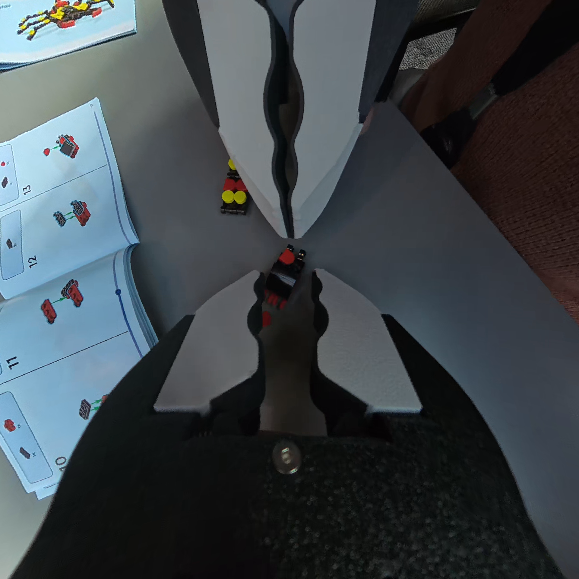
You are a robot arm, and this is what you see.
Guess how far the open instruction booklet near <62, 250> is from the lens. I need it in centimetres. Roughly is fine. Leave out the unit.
17
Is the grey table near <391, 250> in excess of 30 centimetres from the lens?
no
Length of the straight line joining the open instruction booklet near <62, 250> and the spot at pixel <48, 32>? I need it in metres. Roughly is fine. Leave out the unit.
0.21
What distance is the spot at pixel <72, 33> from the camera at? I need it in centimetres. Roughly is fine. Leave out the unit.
21
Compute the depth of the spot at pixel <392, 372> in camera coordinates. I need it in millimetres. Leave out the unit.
71
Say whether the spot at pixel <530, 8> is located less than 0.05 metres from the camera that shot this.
no
